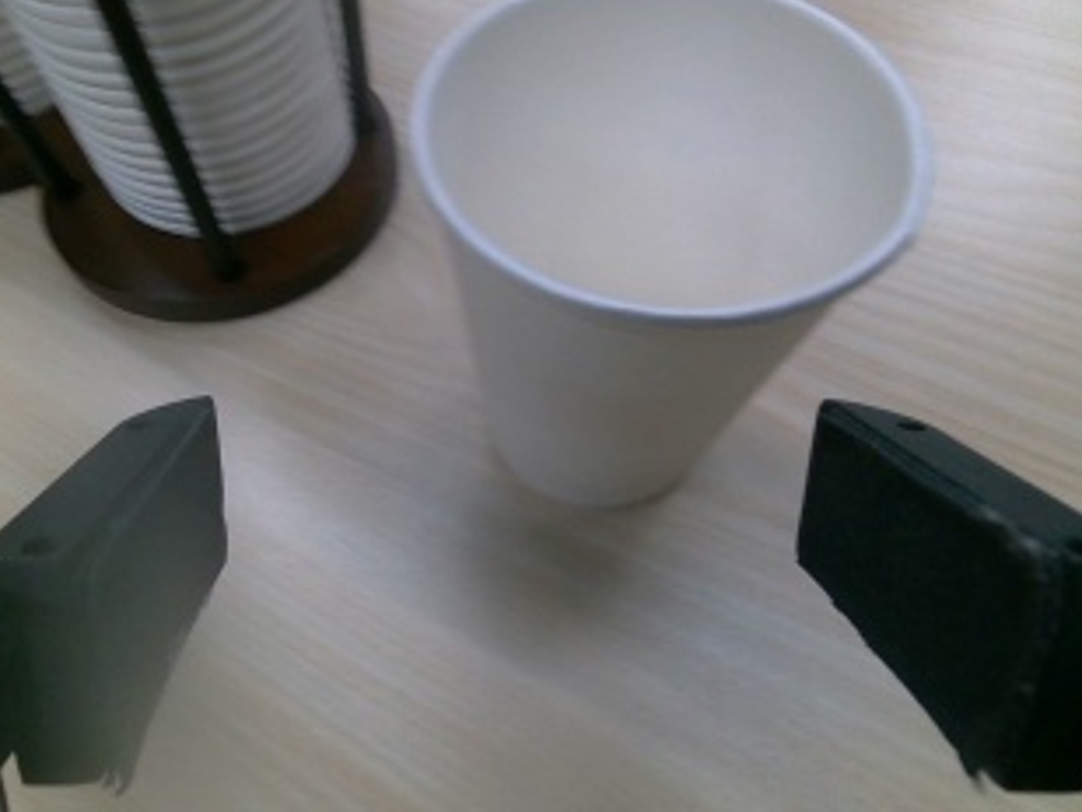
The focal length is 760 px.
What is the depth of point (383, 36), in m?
0.27
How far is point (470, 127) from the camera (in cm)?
12.8
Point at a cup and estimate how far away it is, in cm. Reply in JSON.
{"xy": [751, 169], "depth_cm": 13.9}
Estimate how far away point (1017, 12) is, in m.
0.25
